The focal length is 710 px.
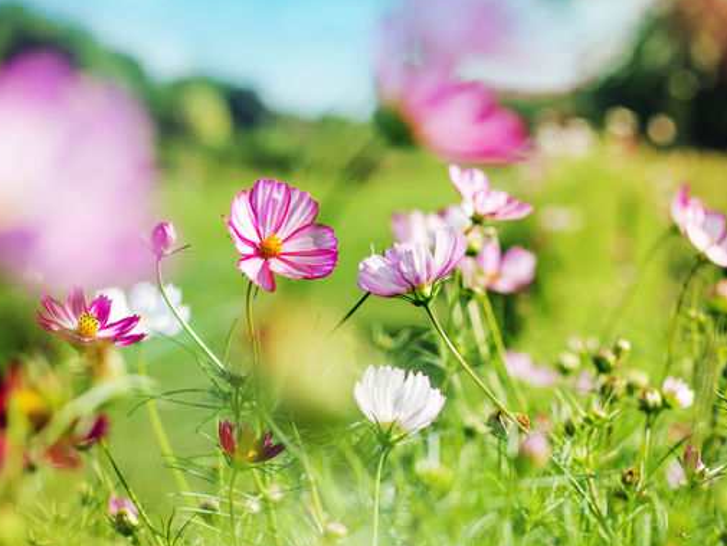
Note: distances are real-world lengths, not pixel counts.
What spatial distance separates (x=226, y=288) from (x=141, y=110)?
261cm

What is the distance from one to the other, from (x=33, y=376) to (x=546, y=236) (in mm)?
1720

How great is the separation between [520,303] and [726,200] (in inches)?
53.4

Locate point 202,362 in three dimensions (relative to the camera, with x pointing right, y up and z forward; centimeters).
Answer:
(-9, -5, 41)

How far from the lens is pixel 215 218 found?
4.56m

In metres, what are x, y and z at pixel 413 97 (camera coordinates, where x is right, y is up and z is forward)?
(0.02, 0.07, 0.29)

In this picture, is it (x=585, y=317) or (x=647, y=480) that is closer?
(x=647, y=480)

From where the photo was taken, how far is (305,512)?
1.45ft

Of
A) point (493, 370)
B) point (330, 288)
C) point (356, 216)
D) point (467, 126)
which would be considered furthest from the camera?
point (356, 216)

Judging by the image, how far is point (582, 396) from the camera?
0.55 meters

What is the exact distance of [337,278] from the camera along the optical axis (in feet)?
8.72

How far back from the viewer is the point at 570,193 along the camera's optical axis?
2.54m

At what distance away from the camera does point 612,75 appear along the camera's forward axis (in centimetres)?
1023

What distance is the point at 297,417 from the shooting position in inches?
15.9

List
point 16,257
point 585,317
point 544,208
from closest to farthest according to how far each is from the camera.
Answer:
point 16,257, point 585,317, point 544,208

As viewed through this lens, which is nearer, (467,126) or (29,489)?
(467,126)

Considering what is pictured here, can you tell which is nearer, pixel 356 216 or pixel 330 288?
pixel 330 288

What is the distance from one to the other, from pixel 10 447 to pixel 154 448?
4.67ft

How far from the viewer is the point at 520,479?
37cm

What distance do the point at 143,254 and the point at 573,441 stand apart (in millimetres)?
270

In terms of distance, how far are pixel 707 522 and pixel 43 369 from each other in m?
0.38

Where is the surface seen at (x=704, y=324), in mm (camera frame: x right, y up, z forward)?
(272, -41, 544)

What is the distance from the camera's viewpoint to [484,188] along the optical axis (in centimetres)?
45
